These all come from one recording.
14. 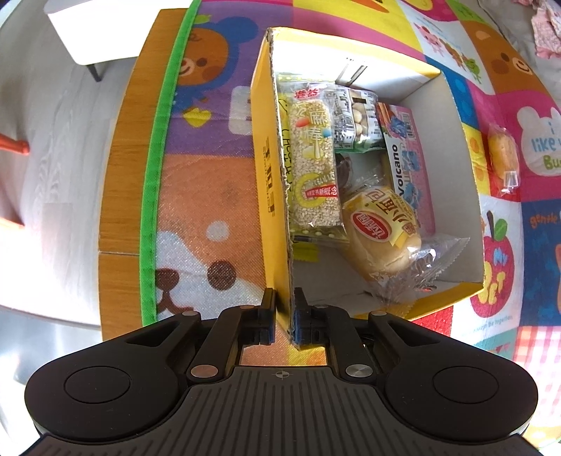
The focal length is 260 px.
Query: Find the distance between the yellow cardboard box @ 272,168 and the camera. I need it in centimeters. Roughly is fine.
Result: That's 13 cm.
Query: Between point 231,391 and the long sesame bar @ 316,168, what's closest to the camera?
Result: Point 231,391, it seems.
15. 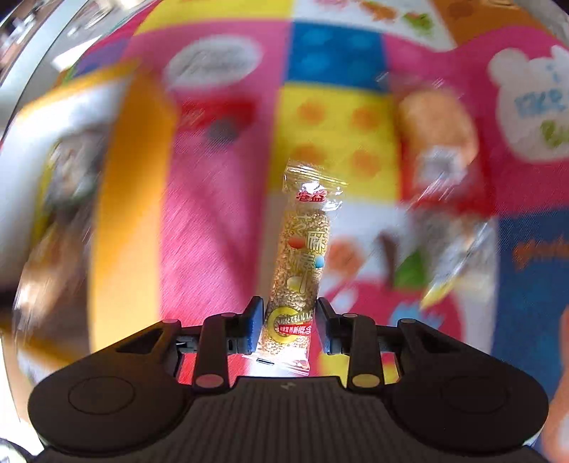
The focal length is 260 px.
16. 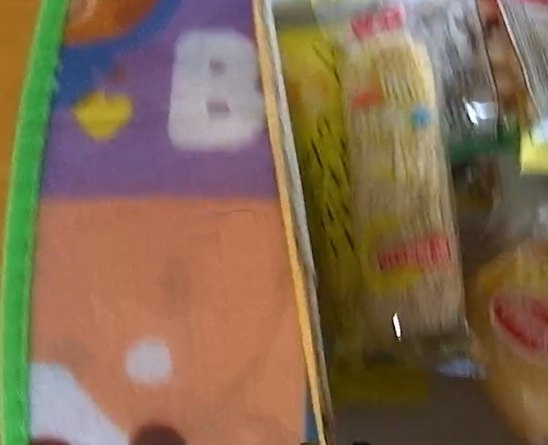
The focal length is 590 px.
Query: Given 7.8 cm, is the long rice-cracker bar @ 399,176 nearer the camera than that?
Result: No.
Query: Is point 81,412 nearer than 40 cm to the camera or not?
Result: Yes.
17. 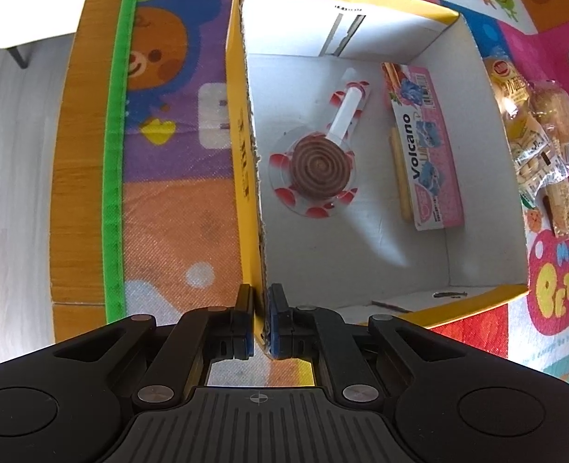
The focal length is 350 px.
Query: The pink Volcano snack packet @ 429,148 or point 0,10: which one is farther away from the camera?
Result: I think point 0,10.
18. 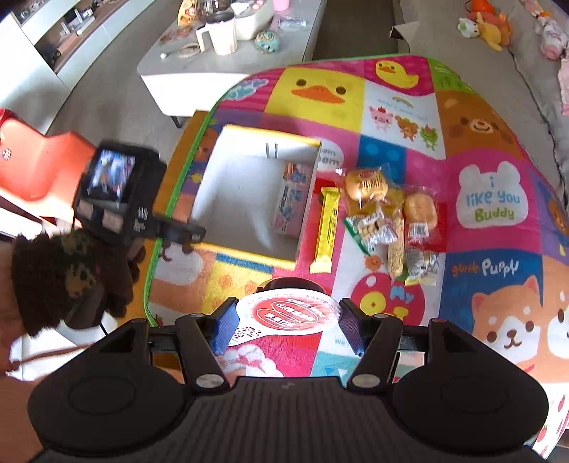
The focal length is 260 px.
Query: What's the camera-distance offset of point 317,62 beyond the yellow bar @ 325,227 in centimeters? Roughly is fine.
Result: Something like 15 cm.
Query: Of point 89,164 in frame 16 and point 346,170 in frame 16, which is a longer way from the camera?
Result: Point 89,164 in frame 16 is farther.
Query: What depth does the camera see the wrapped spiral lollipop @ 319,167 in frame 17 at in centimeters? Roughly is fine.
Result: I'd estimate 21 cm.
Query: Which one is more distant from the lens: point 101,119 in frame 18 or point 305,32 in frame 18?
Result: Probably point 101,119 in frame 18.
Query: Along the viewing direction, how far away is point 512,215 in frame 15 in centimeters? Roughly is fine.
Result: The camera is 16 cm from point 512,215 in frame 15.
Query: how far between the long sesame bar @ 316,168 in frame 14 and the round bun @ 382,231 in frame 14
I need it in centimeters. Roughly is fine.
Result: Around 6 cm.
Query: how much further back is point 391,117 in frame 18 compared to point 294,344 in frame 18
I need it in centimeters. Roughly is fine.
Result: Just about 10 cm.
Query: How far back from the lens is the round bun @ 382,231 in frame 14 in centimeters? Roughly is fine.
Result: 16 cm from the camera.
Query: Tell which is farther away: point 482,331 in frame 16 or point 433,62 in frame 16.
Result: Point 433,62 in frame 16 sits farther back.
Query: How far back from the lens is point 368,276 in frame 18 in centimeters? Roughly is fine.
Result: The depth is 41 cm.
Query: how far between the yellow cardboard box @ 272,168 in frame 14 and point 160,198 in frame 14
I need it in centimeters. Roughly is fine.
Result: Around 10 cm, point to point.
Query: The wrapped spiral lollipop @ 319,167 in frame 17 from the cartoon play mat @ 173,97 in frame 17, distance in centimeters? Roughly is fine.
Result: They're about 11 cm apart.
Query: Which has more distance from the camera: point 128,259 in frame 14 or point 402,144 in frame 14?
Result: I think point 402,144 in frame 14.
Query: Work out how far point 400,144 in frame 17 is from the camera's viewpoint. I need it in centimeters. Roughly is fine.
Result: Roughly 23 cm from the viewpoint.
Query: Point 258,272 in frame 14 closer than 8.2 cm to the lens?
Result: No.
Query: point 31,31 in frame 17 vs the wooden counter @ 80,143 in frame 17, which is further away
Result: Point 31,31 in frame 17 is the more distant one.
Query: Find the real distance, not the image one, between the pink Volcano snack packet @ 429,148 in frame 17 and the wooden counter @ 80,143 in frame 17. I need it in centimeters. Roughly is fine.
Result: Looks like 24 cm.
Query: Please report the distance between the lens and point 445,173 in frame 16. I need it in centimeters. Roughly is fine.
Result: Roughly 16 cm from the viewpoint.
